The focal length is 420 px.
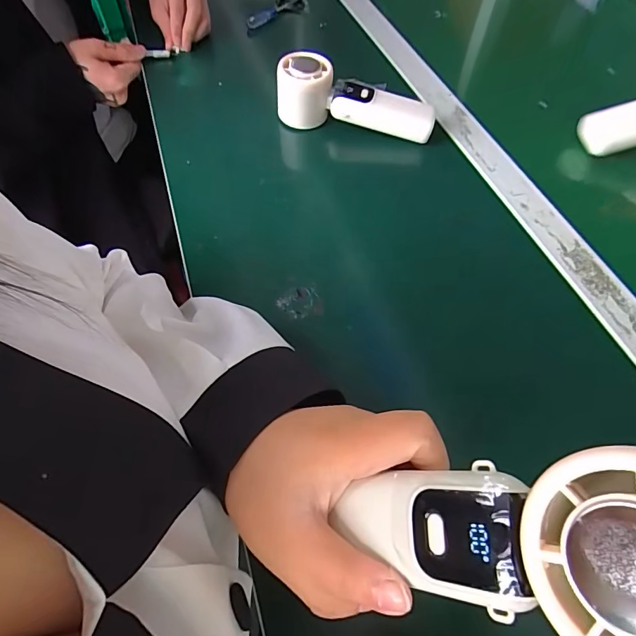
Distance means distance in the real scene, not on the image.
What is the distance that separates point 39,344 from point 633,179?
562 millimetres

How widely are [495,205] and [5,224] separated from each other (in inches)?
16.15

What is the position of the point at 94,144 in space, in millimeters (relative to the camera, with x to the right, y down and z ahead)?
(-303, -235, 550)

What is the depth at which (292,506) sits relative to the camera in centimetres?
18.0

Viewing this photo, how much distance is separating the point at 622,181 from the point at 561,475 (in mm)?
470

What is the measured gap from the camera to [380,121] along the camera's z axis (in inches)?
16.87

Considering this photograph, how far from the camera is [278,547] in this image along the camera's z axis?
0.18 metres

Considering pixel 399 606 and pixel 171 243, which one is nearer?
pixel 399 606

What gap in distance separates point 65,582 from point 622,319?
1.285ft

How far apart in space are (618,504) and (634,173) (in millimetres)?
475

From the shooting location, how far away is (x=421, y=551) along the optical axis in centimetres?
15.8

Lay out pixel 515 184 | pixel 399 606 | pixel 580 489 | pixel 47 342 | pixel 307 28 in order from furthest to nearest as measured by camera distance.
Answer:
pixel 307 28 > pixel 515 184 > pixel 47 342 > pixel 399 606 > pixel 580 489

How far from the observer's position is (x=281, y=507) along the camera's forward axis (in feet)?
0.59

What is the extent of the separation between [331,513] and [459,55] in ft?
4.14

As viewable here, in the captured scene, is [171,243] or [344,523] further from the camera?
[171,243]

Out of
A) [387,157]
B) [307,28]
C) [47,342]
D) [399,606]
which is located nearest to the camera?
[399,606]

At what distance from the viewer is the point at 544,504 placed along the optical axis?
0.408ft

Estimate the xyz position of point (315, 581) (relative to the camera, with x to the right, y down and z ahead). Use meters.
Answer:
(-0.001, 0.108, 0.175)

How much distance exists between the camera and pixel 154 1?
53.1 centimetres

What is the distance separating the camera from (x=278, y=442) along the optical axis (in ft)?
0.63

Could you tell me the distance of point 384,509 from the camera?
176 millimetres

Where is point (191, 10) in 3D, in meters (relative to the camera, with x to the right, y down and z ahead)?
(-0.162, -0.389, 0.515)
